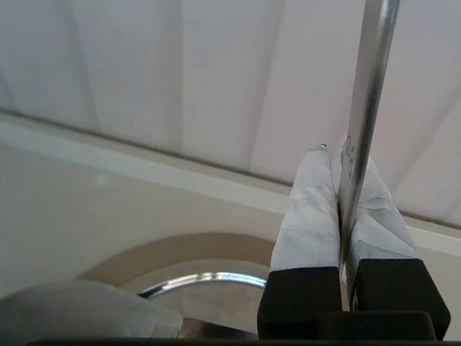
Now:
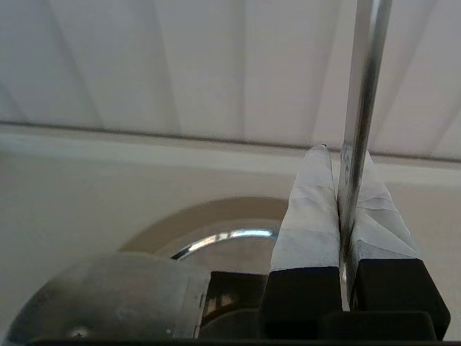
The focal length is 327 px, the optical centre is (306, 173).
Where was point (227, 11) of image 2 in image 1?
[256, 33]
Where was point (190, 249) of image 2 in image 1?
[165, 287]
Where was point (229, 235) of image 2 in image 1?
[213, 276]
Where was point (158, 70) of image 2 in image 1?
[170, 82]
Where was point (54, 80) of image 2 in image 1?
[56, 73]
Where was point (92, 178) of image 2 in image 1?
[73, 185]
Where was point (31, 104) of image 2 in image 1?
[26, 94]
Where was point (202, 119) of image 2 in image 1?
[207, 141]
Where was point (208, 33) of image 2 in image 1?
[231, 52]
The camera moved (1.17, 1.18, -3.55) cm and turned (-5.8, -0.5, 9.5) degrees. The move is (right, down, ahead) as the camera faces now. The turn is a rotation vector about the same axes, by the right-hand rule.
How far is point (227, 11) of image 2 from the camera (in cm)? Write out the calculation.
Same point in image 1: (256, 33)
Lens distortion: small
Corrected for the turn = (256, 33) rotated by (5.8, 0.5, -9.5) degrees = (230, 3)
Parallax in y = 3 - 11 = -8 px, too small to triangulate
Depth ≈ 28.2 cm
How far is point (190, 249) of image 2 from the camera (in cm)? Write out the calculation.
Same point in image 1: (165, 287)
Lens distortion: small
Corrected for the turn = (165, 287) rotated by (5.8, 0.5, -9.5) degrees = (190, 271)
Parallax in y = 271 - 249 = 22 px
Pixels from centre = 271 - 173 = 98 px
Depth = (focal length · move down - pixels from centre · move ahead) / parallax = (327 · 1.18 - 98 · (-3.55)) / 22 = (385.86 - (-347.9)) / 22 = 733.76 / 22 = 33.4 cm
